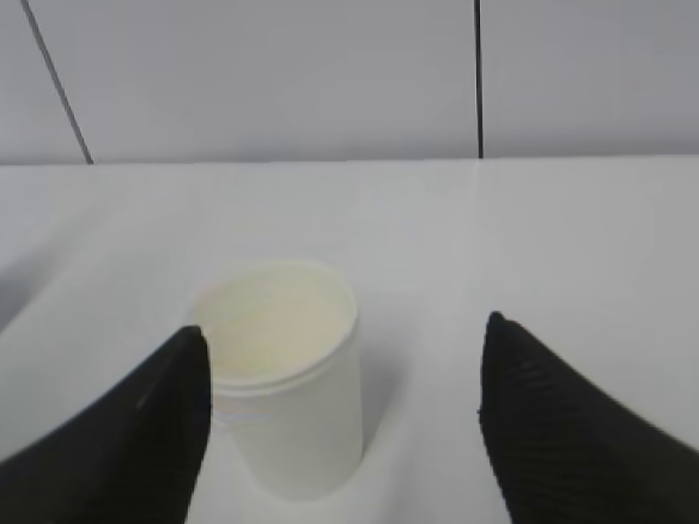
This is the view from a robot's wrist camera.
If I'm looking through this camera, how far away is the cup? Reply in plain English.
Answer: About 21.0 centimetres from the camera.
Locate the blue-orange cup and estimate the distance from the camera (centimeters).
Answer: I can't spot any blue-orange cup.
Let me know the depth of the spot at (x=517, y=440). Reply in plain English.
Answer: Maybe 10.1 centimetres.
